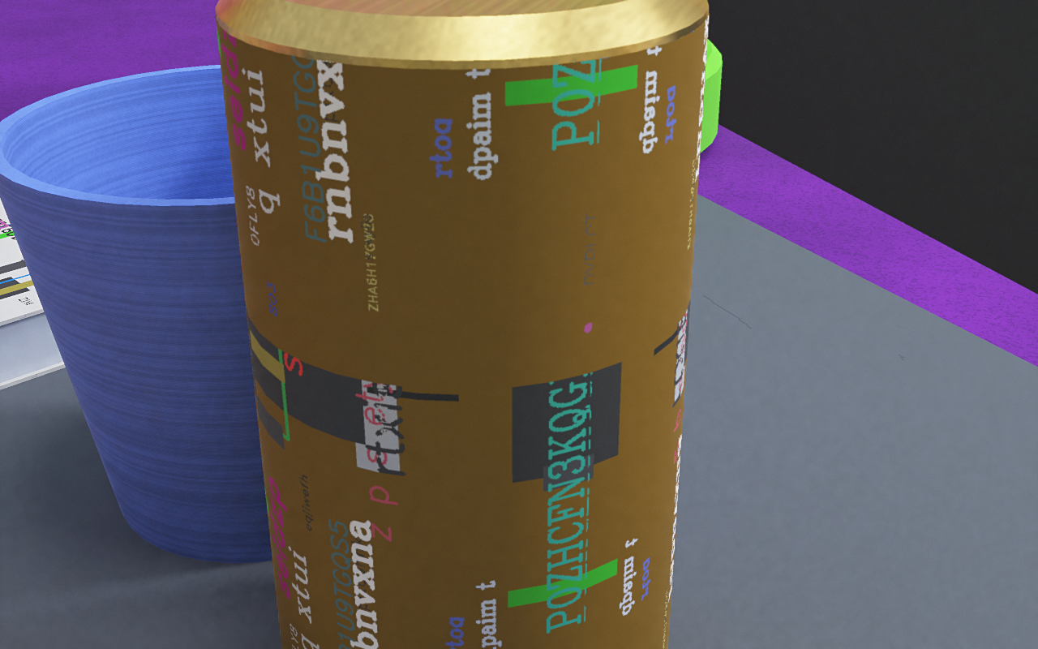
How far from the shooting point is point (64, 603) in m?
0.244

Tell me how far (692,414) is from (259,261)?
159 millimetres

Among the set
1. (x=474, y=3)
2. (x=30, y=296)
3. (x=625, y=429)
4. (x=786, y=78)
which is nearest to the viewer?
(x=474, y=3)

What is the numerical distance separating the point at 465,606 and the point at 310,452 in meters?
0.030

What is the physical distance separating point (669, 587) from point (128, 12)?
0.581 meters

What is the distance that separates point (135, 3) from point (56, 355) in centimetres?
43.9

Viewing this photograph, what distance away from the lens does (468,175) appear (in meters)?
0.151

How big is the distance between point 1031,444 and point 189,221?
0.646ft

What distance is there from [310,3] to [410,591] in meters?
0.080

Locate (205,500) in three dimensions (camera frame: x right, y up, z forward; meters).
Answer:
(-0.060, -0.034, 0.246)

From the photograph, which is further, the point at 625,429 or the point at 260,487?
the point at 260,487

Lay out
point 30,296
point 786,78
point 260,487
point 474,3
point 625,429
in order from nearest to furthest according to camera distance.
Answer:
point 474,3, point 625,429, point 260,487, point 30,296, point 786,78

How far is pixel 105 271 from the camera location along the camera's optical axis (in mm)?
218

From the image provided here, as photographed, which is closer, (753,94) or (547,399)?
(547,399)

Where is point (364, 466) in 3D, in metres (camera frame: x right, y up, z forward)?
(-0.021, -0.019, 0.172)

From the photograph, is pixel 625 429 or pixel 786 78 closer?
pixel 625 429

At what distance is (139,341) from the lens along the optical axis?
225 mm

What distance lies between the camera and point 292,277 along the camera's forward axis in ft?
0.543

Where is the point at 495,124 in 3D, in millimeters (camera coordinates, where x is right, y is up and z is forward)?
(-3, 23, 148)

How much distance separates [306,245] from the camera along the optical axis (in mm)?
161

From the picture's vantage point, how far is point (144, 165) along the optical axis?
28.0 cm

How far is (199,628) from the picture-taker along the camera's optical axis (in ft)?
0.779

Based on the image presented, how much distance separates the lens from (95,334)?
229 millimetres
